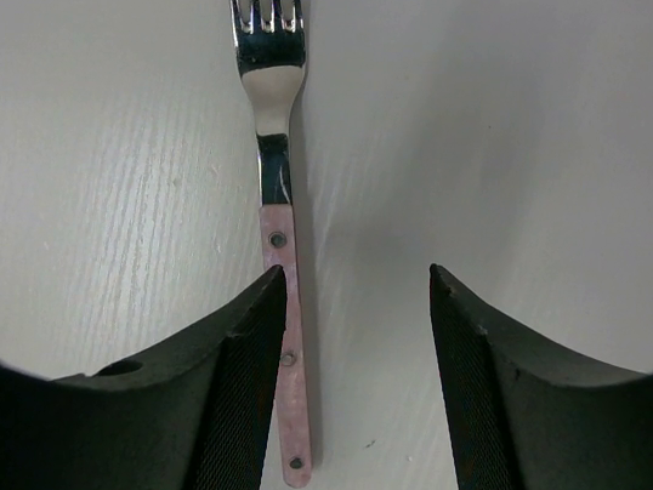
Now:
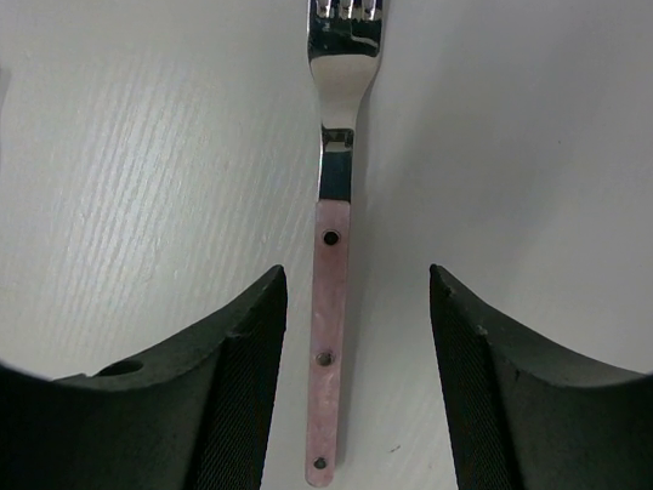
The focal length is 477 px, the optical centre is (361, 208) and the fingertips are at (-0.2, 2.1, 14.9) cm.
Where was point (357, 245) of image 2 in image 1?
[305, 246]
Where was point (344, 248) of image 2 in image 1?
[290, 249]
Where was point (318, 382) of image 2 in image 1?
[283, 382]
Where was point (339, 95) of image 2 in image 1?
[270, 103]
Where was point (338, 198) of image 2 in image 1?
[279, 202]
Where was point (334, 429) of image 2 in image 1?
[305, 429]
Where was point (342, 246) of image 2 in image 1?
[289, 248]
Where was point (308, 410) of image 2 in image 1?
[278, 410]
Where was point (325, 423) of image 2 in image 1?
[296, 423]
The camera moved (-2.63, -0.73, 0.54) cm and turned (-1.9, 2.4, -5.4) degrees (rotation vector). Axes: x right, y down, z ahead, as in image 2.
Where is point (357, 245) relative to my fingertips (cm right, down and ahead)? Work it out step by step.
Match in image 1: (305, 246)
Lens distortion: small
Corrected for the turn = (305, 246) rotated by (1.9, -2.4, 5.4) degrees = (282, 224)
Parallax in x = 282 - 357 = -75 px
Pixels from centre = 282 - 361 = -79 px
Depth = (focal length * move right - pixels from centre * move ahead) / parallax = (477 * (-2.63) - (-79) * 0.54) / (-75) = (-1254.51 - (-42.66)) / (-75) = -1211.85 / (-75) = 16.2 cm
Right of the camera = (x - centre x) * depth / focal length = (357 - 361) * 16.2 / 477 = -0.1 cm
Down from the camera = (y - centre y) * depth / focal length = (245 - 208) * 16.2 / 477 = 1.3 cm
From the fingertips = (right, down, depth) - fingertips = (-0.1, 1.3, 16.2) - (-0.2, 2.1, 14.9) = (0.1, -0.8, 1.3) cm
Between the fingers? maybe
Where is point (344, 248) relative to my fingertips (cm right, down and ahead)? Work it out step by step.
Match in image 1: (290, 249)
Lens distortion: small
Corrected for the turn = (290, 249) rotated by (1.9, -2.4, 5.4) degrees = (267, 226)
Parallax in x = 267 - 344 = -77 px
Pixels from centre = 267 - 361 = -94 px
Depth = (focal length * move right - pixels from centre * move ahead) / parallax = (477 * (-2.63) - (-94) * 0.54) / (-77) = (-1254.51 - (-50.76)) / (-77) = -1203.75 / (-77) = 15.6 cm
Right of the camera = (x - centre x) * depth / focal length = (344 - 361) * 15.6 / 477 = -0.6 cm
Down from the camera = (y - centre y) * depth / focal length = (248 - 208) * 15.6 / 477 = 1.3 cm
From the fingertips = (right, down, depth) - fingertips = (-0.6, 1.3, 15.6) - (-0.2, 2.1, 14.9) = (-0.4, -0.8, 0.7) cm
Between the fingers? maybe
